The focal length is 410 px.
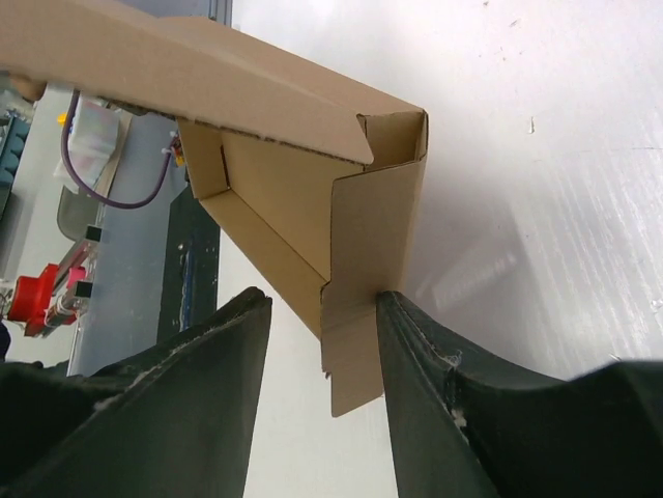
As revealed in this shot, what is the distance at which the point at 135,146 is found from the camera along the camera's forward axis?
78.5 centimetres

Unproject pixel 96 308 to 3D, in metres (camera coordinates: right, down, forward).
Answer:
(-0.413, 0.112, 0.718)

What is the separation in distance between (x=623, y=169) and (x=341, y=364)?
0.134 metres

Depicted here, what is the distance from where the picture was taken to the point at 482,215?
0.200 m

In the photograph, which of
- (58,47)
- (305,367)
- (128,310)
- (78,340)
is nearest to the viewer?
(58,47)

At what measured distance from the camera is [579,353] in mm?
155

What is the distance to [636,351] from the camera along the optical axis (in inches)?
5.59

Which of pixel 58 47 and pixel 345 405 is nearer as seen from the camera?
pixel 58 47

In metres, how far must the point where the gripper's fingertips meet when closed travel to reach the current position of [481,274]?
0.087

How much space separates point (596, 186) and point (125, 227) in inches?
27.66

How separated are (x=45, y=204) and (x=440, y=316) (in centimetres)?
239.1

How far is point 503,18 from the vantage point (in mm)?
218

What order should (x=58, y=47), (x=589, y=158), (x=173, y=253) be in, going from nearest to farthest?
(x=58, y=47) → (x=589, y=158) → (x=173, y=253)

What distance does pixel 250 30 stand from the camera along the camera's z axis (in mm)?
489

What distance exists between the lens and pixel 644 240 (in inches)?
5.81

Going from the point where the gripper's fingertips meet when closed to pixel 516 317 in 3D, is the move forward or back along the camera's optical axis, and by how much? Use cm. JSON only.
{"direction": "forward", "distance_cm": 2.6}

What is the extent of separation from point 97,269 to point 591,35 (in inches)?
32.99

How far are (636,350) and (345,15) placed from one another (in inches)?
12.42

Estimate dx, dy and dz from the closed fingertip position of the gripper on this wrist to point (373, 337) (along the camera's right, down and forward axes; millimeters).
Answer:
(19, 15, 1)

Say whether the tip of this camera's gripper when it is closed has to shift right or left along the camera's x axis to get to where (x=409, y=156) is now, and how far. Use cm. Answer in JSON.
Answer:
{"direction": "right", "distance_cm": 2.6}

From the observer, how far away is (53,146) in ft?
7.254

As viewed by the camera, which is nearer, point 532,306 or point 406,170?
point 406,170

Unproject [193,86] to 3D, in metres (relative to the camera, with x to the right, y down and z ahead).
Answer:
(-0.024, -0.028, 0.071)

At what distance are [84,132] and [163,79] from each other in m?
0.871

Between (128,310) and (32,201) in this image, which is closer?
(128,310)

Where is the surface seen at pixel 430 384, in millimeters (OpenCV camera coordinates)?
(19, 25, 74)

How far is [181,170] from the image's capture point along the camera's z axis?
54.9cm
